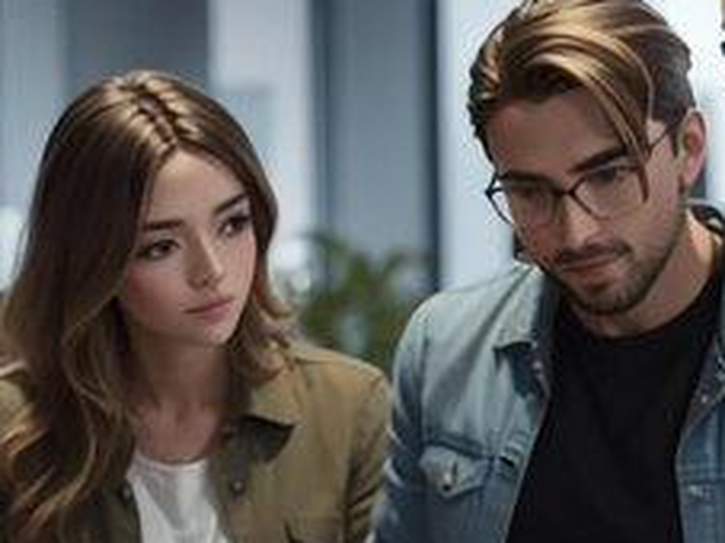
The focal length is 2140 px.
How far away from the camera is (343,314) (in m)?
8.29

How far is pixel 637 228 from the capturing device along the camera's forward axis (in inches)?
92.7

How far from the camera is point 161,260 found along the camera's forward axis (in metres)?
2.67

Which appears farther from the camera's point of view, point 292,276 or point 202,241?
point 292,276

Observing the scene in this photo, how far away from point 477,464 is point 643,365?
8.7 inches

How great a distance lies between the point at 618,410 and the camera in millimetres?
2439

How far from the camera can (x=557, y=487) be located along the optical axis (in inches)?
95.2

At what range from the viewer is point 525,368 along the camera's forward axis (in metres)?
2.49

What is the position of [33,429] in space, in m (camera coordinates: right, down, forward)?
(-0.42, 0.20, 2.70)

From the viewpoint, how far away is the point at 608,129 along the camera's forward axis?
2.33m

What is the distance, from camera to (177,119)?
2718 millimetres

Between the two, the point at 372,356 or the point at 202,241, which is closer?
the point at 202,241

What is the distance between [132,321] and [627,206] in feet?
2.42

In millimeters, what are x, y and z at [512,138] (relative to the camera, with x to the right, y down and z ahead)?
(164, -145, 2369)

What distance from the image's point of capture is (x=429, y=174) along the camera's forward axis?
348 inches

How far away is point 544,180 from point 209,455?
634 mm

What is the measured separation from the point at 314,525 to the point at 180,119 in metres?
0.54

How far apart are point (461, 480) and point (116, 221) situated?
567 millimetres

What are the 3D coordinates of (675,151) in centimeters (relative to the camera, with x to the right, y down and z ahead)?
(35, -13, 242)

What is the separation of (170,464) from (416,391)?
353 millimetres
